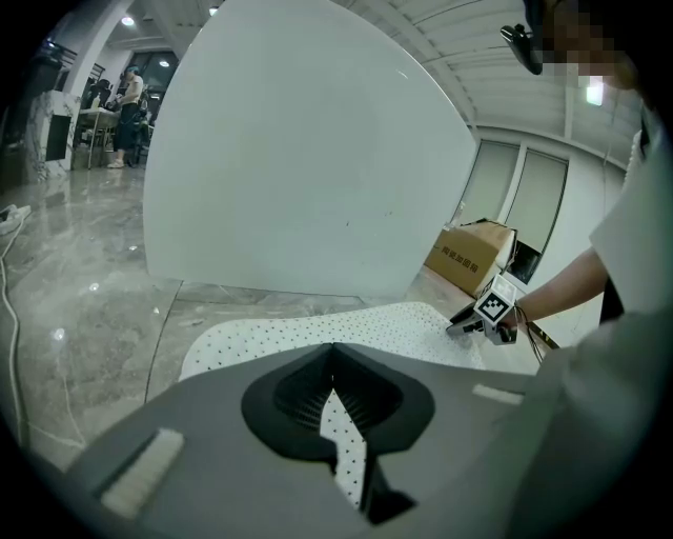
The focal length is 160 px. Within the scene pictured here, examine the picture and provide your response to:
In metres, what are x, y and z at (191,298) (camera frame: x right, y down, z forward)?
(-0.225, 0.052, 0.205)

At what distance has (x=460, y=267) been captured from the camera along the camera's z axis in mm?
1139

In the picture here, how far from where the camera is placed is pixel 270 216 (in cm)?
23.7

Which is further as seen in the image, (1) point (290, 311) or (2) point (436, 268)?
(2) point (436, 268)

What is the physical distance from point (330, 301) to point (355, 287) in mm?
83

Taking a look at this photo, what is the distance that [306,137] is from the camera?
19.6cm

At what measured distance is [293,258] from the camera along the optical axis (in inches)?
11.40

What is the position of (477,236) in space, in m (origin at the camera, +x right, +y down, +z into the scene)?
(1.185, -0.243, 1.001)

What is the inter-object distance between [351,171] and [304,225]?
126 millimetres

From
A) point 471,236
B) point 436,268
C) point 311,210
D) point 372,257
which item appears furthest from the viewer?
point 436,268

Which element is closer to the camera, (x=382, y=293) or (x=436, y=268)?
(x=382, y=293)

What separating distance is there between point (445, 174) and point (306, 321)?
0.483 meters

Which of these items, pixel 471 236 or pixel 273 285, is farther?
pixel 471 236

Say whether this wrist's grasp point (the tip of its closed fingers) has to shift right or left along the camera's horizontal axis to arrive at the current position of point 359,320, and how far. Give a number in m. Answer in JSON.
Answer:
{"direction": "right", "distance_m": 0.050}

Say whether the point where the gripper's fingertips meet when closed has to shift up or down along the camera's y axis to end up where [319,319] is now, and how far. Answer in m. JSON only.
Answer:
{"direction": "down", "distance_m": 0.044}

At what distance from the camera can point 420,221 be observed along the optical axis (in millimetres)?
371

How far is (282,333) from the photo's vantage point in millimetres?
220

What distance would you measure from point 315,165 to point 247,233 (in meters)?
0.152

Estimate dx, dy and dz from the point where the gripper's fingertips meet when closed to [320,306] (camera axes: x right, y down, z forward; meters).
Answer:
(-0.031, 0.030, 0.211)

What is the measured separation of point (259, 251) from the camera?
0.257 meters

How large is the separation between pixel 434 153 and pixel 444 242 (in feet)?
4.112

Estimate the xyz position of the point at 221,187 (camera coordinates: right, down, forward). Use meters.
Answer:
(-0.157, -0.113, 0.187)

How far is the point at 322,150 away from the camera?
21.4 centimetres

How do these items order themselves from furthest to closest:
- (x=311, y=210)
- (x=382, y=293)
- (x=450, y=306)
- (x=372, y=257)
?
(x=450, y=306) → (x=382, y=293) → (x=372, y=257) → (x=311, y=210)

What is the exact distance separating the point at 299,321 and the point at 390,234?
0.894ft

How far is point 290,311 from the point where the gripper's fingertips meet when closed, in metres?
0.190

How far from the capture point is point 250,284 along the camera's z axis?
28.2cm
